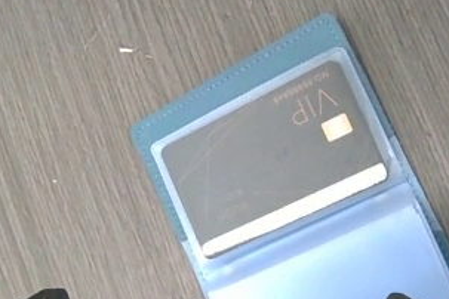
Could a parallel gripper set to 0.04 metres close around the black card at <279, 157>? True or false?
False.
Could you tell me how far apart the card holder at <306, 227> and the black card at <279, 157> really are (meters)? Round it. Just the number.
0.03
Actual length of the black card at <279, 157>, please. I need it in meters. Round it. Just the number.
0.09
Quick one: depth of the black card at <279, 157> (meters)? Round it. Just the number.
0.27
